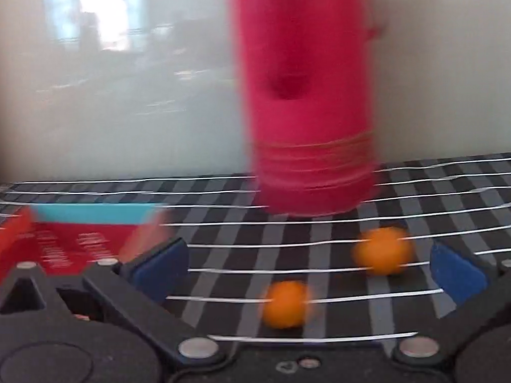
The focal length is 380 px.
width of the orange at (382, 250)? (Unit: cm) 4.7 cm.
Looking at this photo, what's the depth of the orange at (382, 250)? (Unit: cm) 27.1 cm.
